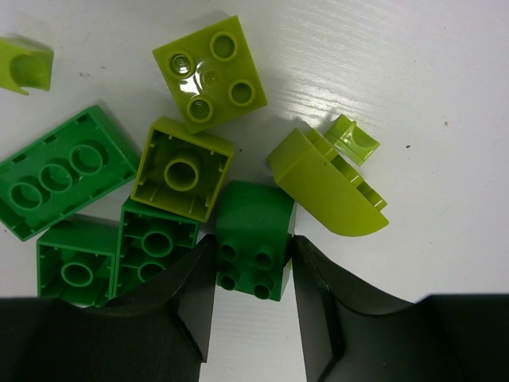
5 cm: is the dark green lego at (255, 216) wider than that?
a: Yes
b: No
b
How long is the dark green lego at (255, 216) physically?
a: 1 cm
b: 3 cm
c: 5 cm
c
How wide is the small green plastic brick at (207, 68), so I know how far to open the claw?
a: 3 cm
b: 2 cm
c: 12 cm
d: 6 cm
a
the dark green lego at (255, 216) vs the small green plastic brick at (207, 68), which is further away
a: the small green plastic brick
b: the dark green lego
b
